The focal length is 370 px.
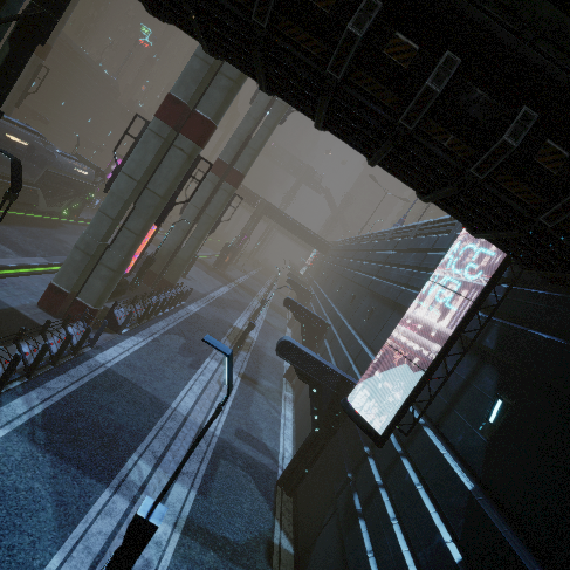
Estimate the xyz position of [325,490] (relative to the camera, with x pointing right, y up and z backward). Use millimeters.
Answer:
(1371, -6783, -12449)

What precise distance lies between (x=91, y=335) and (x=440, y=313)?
14.0m

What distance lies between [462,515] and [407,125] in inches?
264

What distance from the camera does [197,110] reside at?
14826 millimetres

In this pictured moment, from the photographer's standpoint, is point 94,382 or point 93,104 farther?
point 93,104

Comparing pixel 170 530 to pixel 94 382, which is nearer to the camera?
pixel 170 530

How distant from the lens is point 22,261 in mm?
19563

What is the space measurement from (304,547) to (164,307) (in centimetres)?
1591

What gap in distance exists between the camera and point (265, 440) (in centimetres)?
1685

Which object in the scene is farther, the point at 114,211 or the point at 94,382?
the point at 114,211

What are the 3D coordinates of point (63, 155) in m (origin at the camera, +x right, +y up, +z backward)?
(-15.90, 9.40, -27.34)

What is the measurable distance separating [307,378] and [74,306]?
32.6ft

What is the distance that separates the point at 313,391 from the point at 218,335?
13516 millimetres

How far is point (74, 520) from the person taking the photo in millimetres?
8615

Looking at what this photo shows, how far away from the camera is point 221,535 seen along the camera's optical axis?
34.9 ft

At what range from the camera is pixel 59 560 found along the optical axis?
304 inches

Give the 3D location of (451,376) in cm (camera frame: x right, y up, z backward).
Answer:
(438, -239, -975)

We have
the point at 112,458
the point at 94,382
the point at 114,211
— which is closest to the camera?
the point at 112,458

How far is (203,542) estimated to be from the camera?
1007 cm

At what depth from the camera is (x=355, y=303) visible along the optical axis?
23958 millimetres

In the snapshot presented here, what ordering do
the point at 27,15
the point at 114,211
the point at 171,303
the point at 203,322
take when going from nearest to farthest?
the point at 27,15 < the point at 114,211 < the point at 171,303 < the point at 203,322

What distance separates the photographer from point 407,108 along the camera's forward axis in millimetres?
5434

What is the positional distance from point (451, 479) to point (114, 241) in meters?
14.2
